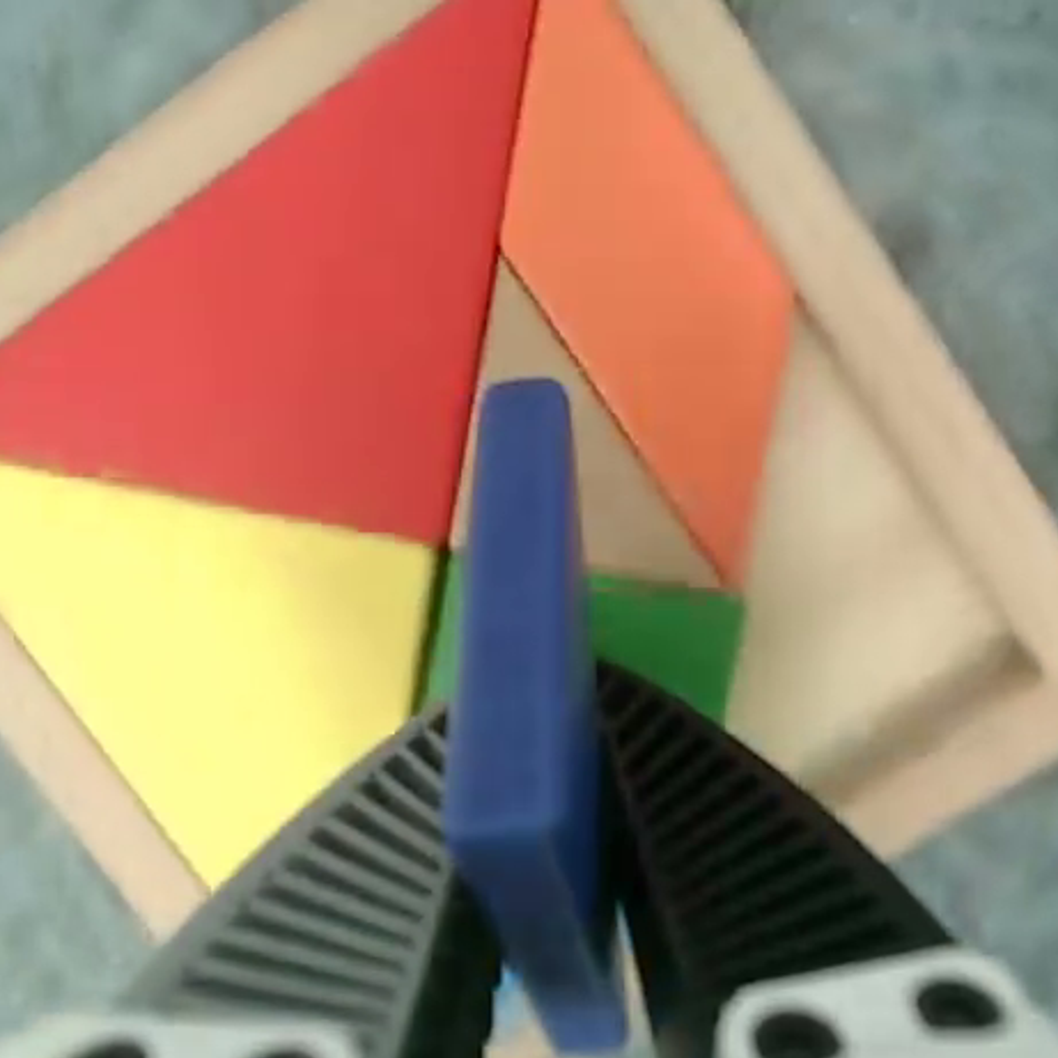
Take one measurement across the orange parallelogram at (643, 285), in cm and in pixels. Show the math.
True size: about 2.3 cm
Endpoints: (563, 338), (749, 216)
Size in pixels = sqrt((749 - 563)^2 + (338 - 216)^2) = 222 px
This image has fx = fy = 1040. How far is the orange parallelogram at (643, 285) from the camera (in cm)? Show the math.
Distance from the camera = focal length * true size / size in pixels = 1040 * 2.3 / 222 = 10.8 cm
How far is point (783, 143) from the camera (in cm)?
10.9
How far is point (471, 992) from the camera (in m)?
0.09
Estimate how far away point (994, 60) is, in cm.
11.6
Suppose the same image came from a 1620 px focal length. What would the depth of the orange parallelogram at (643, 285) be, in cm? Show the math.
Distance from the camera = focal length * true size / size in pixels = 1620 * 2.3 / 222 = 16.8 cm
